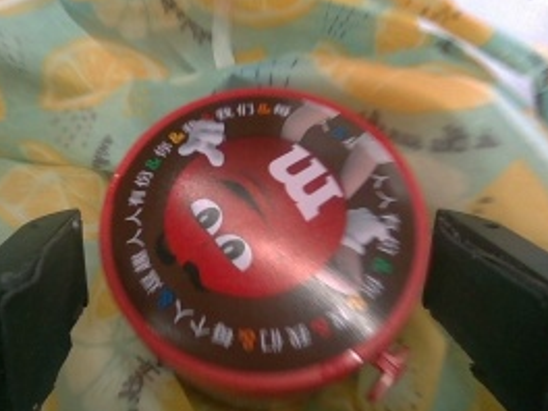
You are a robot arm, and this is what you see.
- viewer distance to the spot at pixel x=318, y=364 (cm): 8
- viewer distance to the spot at pixel x=457, y=366 (cm): 12
- depth separation the red-lidded candy tub seen at x=262, y=235 to the spot at pixel x=84, y=403 (cm): 2
- farther item, the spot at pixel x=387, y=28 vs the spot at pixel x=399, y=185: spot at pixel x=387, y=28
- camera range to the spot at pixel x=94, y=84 (cm): 15
- the spot at pixel x=418, y=333 range from camera (cm): 11
